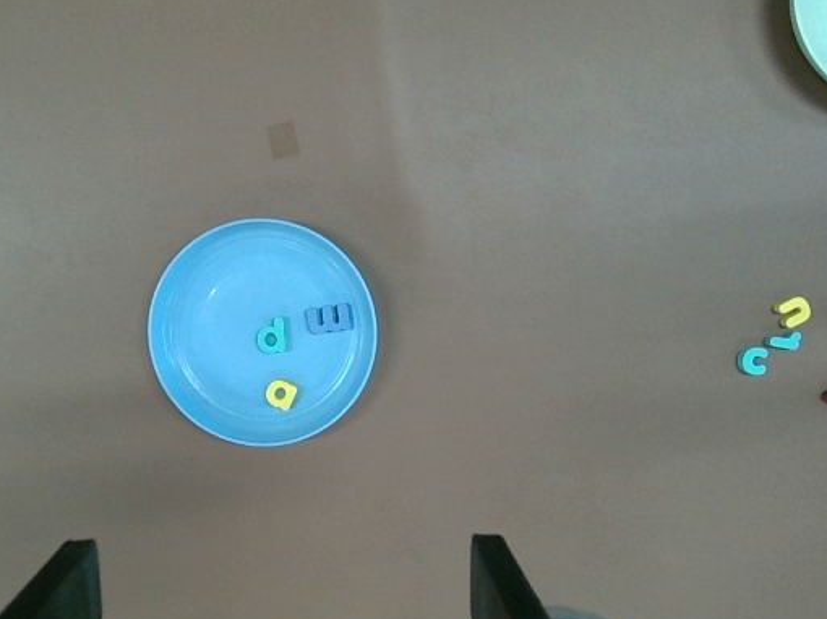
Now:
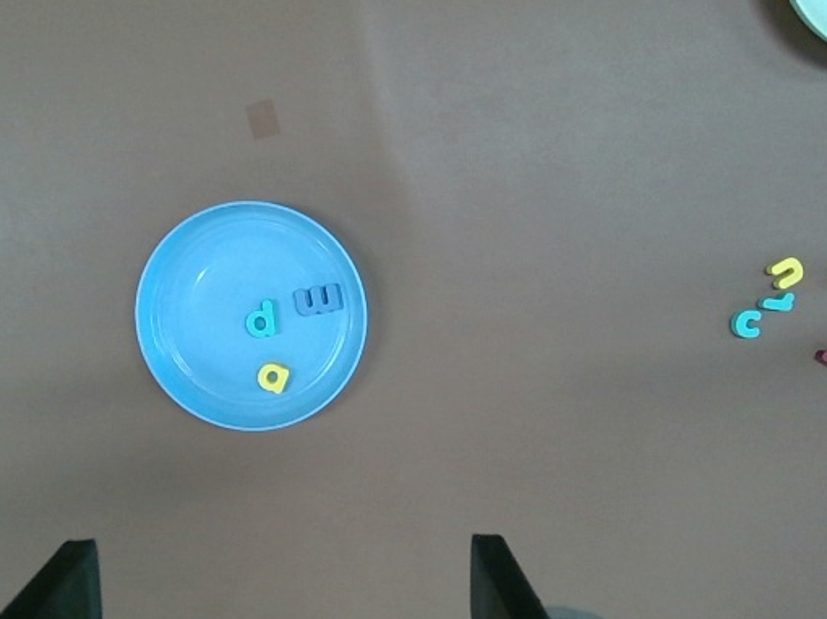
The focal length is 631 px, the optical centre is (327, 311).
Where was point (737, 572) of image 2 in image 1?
[739, 611]
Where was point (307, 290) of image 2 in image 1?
[318, 309]
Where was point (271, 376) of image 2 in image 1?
[279, 393]
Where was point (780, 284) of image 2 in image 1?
[787, 323]
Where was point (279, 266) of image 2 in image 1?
[292, 284]
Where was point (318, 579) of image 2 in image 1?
[317, 599]
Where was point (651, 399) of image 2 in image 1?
[656, 431]
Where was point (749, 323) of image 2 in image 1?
[756, 360]
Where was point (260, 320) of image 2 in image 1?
[271, 336]
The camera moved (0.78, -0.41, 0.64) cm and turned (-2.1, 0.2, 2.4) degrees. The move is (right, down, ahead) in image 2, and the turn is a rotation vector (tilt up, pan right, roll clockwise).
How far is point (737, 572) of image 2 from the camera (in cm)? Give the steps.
Match in image 1: (739, 611)
Lens distortion: small
Without the rotation = (739, 611) rotated by (2.1, -0.2, -2.4) degrees = (741, 565)
Parallax in y = 565 − 572 = -7 px, too small to triangulate
Estimated depth ≈ 58.2 cm
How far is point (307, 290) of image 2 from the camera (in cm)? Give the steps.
Match in image 1: (318, 309)
Lens distortion: small
Without the rotation = (318, 309) rotated by (2.1, -0.2, -2.4) degrees = (315, 286)
Parallax in x = 315 − 307 = 8 px, too small to triangulate
Estimated depth ≈ 54.9 cm
